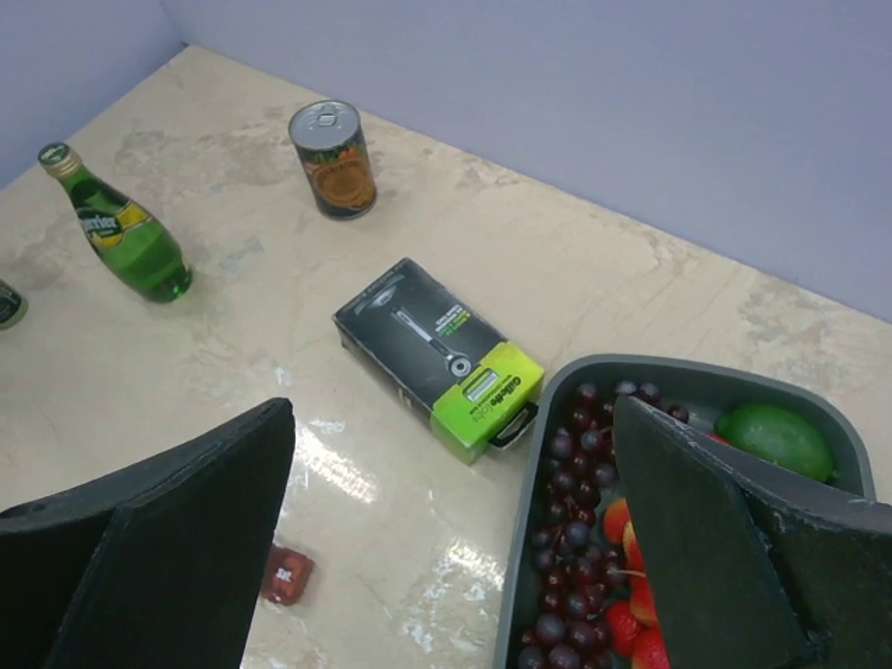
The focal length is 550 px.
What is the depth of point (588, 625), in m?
0.380
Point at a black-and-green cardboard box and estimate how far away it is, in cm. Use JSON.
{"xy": [456, 372], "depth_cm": 47.9}
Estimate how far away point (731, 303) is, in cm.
55.9
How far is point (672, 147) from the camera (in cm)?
51.9
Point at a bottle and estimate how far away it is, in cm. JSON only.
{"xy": [126, 236], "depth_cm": 50.5}
